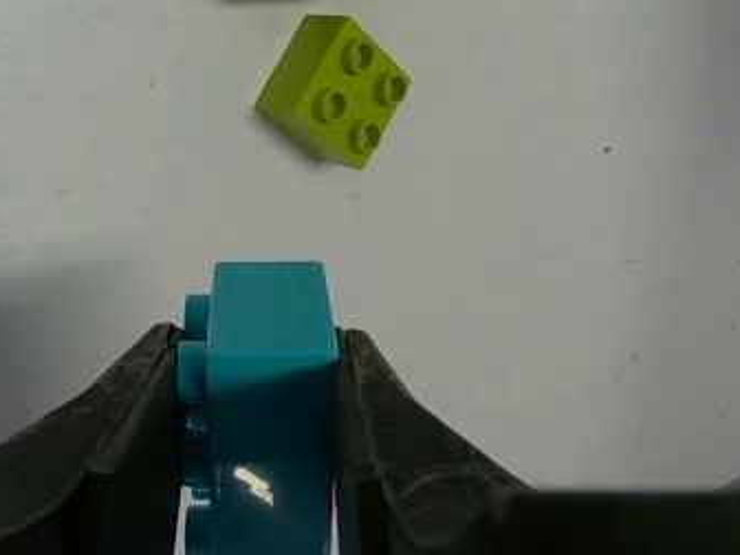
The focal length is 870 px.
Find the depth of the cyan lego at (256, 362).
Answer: 12.4 cm
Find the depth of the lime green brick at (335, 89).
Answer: 23.3 cm
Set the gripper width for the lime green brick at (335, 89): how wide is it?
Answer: 3.5 cm
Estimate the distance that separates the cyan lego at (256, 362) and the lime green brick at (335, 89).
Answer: 12.5 cm
